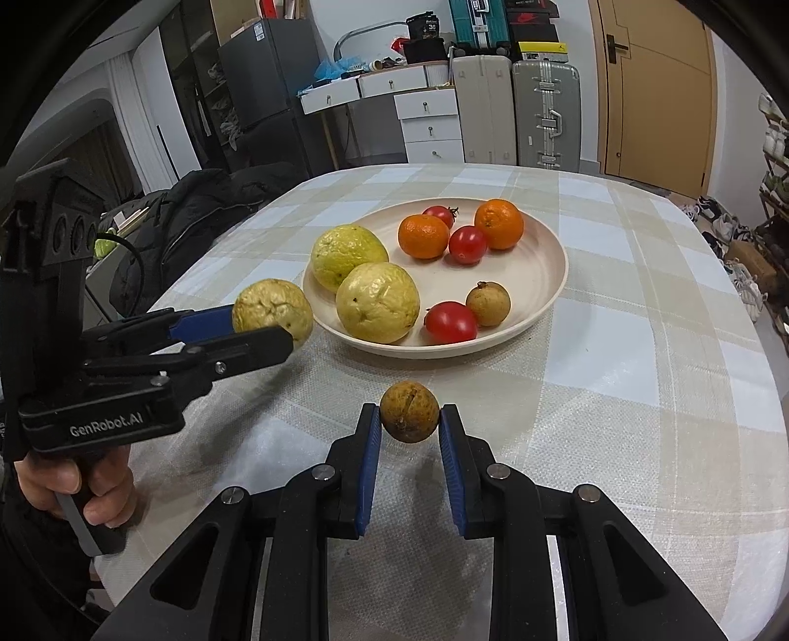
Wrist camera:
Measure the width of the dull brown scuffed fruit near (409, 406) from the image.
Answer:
2.5cm
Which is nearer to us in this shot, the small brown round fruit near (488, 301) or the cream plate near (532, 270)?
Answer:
the small brown round fruit
